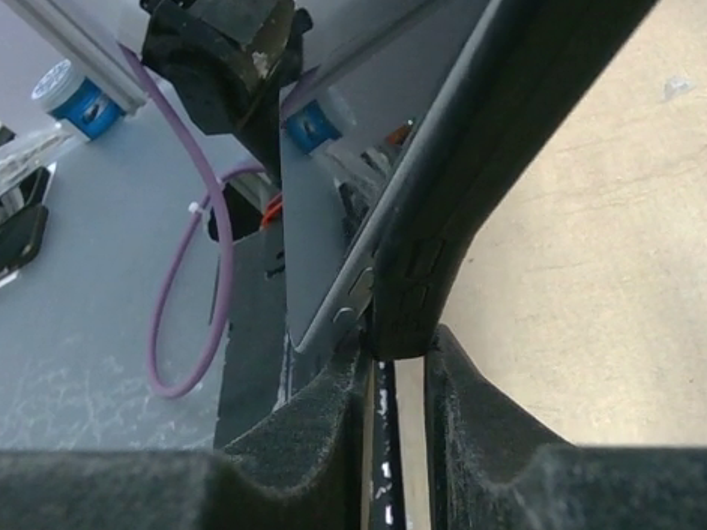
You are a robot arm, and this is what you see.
The distance from the camera to point <647, 159> is 12.2 in.
The range from the camera to point <11, 349> is 23.1 in.
The scene depth at point <523, 452> is 2.9 in.
